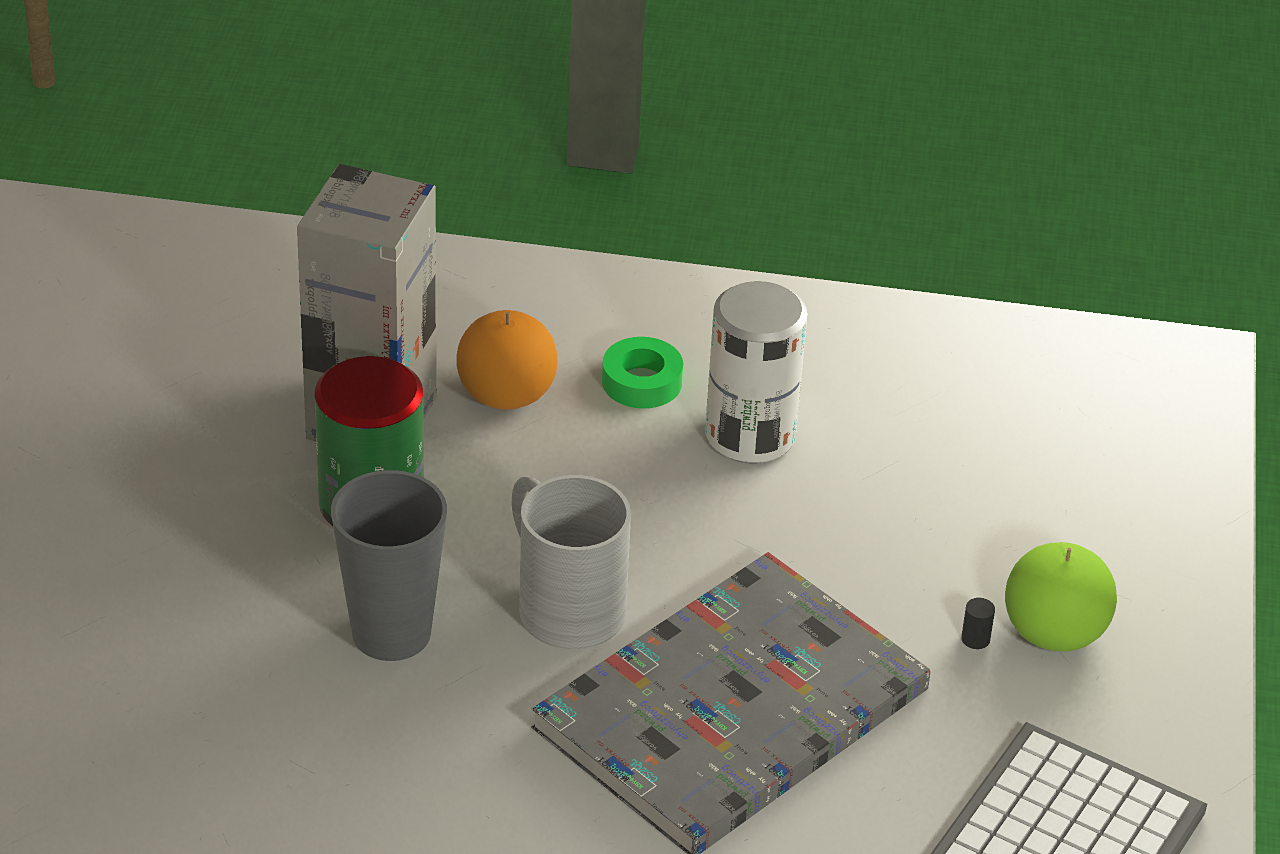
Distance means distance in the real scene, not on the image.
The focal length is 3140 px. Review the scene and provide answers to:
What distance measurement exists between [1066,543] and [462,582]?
0.413 meters

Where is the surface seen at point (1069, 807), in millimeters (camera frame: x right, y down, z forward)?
(274, 243, 2002)

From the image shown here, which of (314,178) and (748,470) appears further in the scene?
(314,178)

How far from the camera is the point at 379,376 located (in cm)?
214.9

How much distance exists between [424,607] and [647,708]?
16.3 centimetres

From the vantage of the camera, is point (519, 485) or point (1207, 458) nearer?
point (519, 485)

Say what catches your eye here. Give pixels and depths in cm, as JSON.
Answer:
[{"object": "can", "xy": [366, 423], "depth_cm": 211.5}]

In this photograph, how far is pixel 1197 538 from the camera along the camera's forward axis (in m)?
2.220

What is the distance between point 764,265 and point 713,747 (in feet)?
5.774

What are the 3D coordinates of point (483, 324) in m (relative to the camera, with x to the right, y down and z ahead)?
(-0.113, -0.074, 2.266)

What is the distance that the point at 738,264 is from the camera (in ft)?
12.264

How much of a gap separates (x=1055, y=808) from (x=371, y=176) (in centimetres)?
63.9

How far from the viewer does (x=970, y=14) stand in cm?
415.5

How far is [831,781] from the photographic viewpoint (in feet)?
6.674

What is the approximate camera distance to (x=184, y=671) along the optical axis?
208.5 cm

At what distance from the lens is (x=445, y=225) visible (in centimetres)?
377.3

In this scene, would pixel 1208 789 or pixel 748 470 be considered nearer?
pixel 1208 789

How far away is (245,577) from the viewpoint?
2154mm
